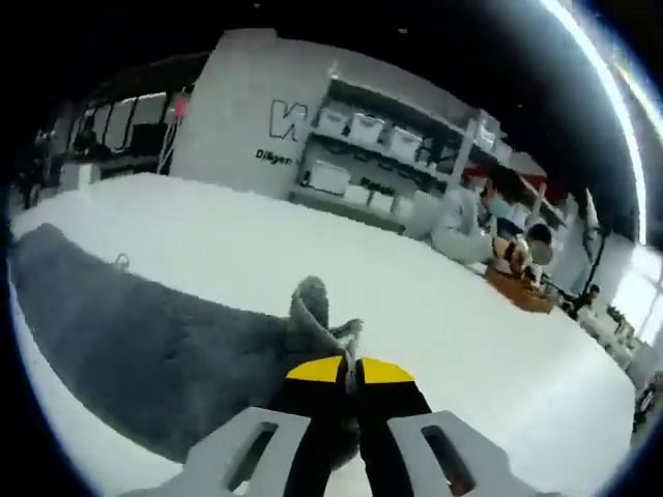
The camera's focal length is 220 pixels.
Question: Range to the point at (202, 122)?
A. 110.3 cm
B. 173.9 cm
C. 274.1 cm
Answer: B.

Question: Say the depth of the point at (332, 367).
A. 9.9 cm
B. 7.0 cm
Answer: A.

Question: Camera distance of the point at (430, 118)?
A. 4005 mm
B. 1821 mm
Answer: B.

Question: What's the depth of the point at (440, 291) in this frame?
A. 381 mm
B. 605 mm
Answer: A.

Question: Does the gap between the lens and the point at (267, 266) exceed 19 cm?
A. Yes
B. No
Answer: A.

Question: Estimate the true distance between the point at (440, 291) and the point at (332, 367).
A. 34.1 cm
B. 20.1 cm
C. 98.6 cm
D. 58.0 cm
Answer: A.

